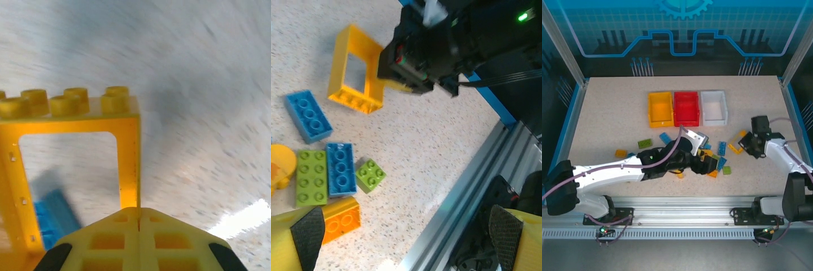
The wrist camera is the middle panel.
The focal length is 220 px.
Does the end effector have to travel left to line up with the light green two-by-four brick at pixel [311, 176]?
Yes
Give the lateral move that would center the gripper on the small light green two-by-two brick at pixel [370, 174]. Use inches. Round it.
2 inches left
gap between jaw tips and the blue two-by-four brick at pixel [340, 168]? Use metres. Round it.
0.20 metres
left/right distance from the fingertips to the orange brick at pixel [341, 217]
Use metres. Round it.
0.07 metres left
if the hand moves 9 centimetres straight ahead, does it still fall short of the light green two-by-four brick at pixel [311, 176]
Yes
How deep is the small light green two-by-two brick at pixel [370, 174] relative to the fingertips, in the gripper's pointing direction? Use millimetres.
165 millimetres
